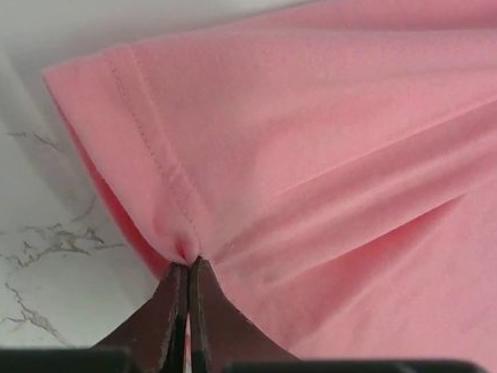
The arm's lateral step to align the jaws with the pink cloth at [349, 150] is 5.8 cm right.
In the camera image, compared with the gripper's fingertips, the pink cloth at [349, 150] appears higher.
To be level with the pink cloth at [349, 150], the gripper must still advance 4.0 cm.
